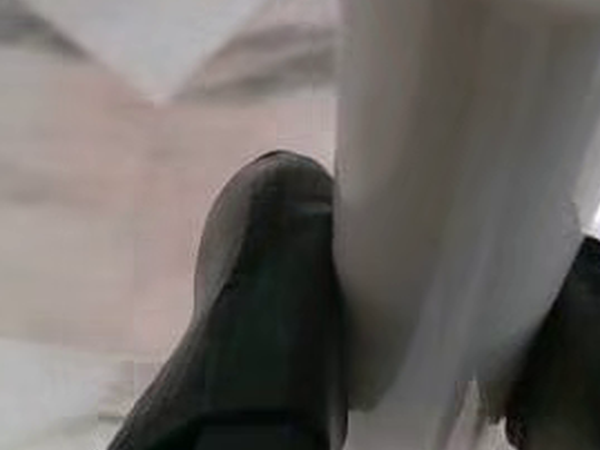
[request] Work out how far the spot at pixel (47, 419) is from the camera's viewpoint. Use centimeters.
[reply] Around 86.0 cm.
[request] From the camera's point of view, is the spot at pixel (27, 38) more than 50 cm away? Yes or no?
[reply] Yes.
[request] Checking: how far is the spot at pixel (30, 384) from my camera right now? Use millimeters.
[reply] About 873 mm from the camera.
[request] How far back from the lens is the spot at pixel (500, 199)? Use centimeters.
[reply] Depth: 6.5 cm.
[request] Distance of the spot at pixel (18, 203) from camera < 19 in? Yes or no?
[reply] No.
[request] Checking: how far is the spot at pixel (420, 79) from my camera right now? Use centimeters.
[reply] Its depth is about 5.9 cm.
